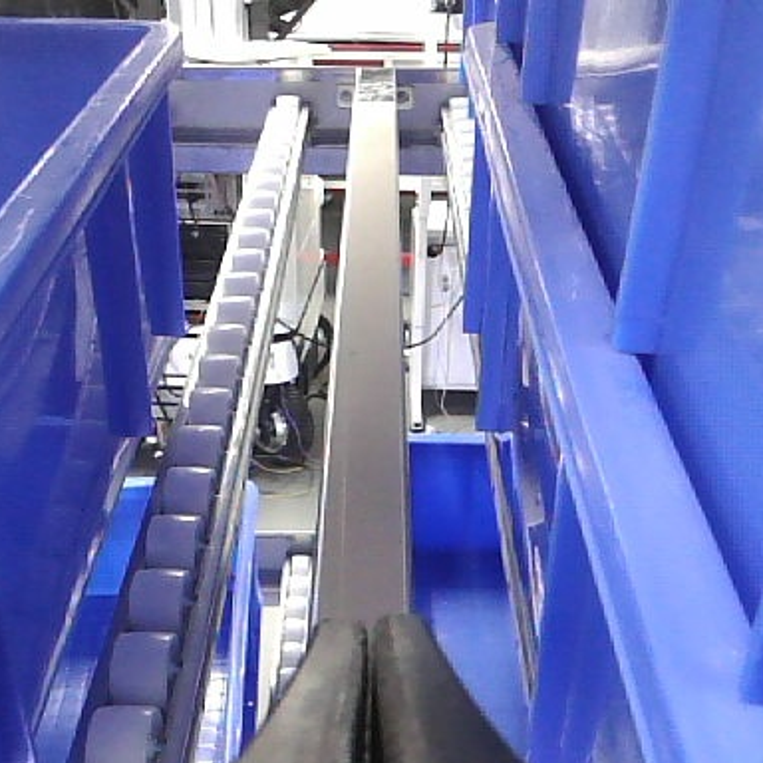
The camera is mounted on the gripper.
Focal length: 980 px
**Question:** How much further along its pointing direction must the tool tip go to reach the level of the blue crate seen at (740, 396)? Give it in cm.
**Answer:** ~6.2 cm.

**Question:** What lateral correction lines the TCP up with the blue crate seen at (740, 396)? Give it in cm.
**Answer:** 6.6 cm right.

